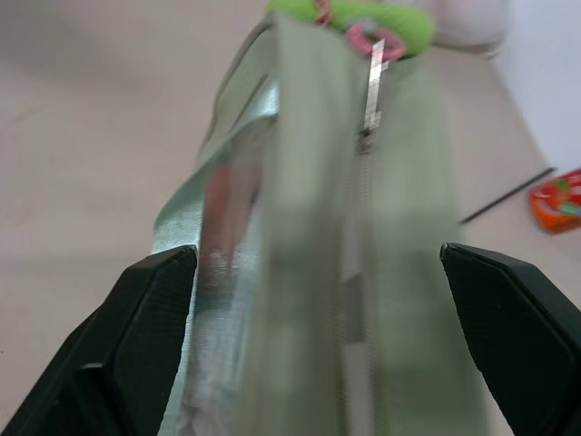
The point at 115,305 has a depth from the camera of 6.8 cm.
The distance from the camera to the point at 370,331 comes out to 10.1 cm.
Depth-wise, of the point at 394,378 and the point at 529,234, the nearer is the point at 394,378.
